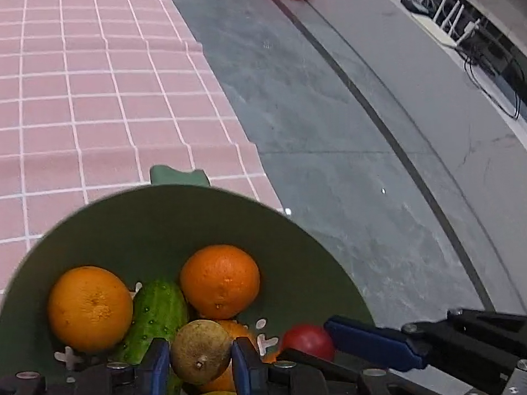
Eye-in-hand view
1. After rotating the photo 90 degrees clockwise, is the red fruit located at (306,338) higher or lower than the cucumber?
Lower.
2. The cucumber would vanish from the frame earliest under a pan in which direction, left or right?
Right.
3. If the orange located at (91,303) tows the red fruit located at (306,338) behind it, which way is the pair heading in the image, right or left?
Left.
